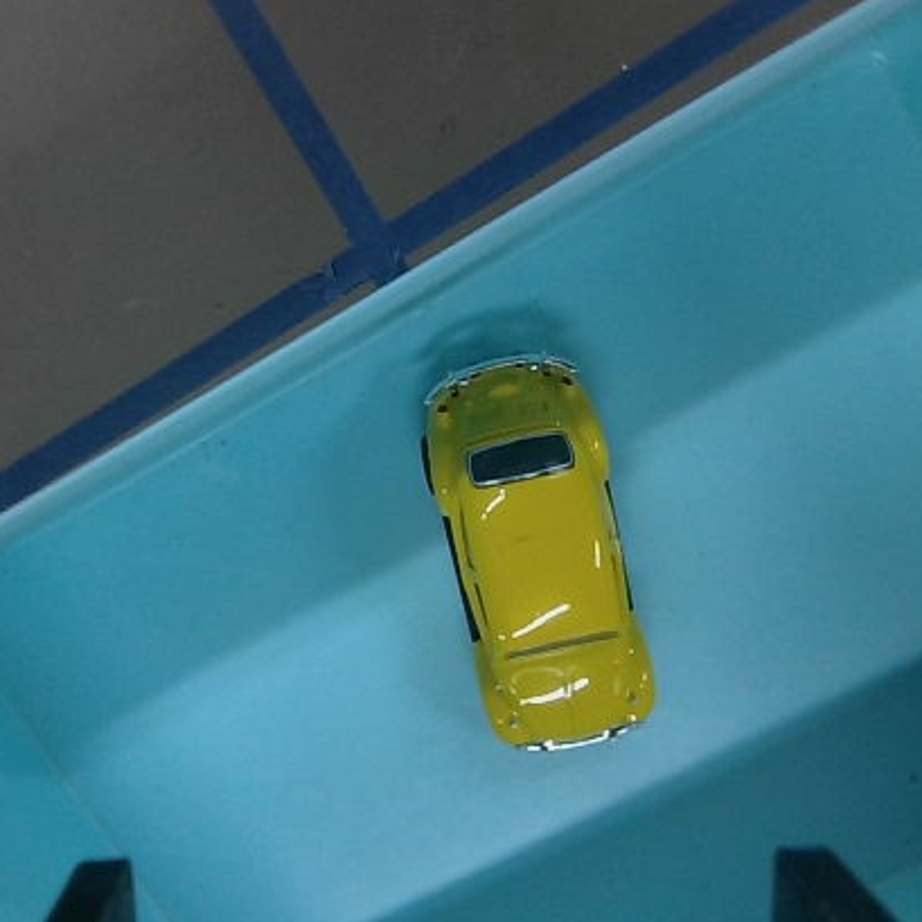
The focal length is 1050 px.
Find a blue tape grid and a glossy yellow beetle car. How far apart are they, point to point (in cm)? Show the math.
Blue tape grid: pixel (377, 251), depth ≈ 28.3 cm
Glossy yellow beetle car: pixel (512, 447), depth ≈ 25.9 cm
Difference across the image ≈ 6.4 cm
Depth difference = 28.3 − 25.9 = 2.4 cm
Total distance = √(difference across the image² + depth difference²) = √(6.4² + 2.4²) = 6.8 cm
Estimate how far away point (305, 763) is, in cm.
31.7
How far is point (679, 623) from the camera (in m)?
0.299
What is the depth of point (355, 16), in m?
0.271
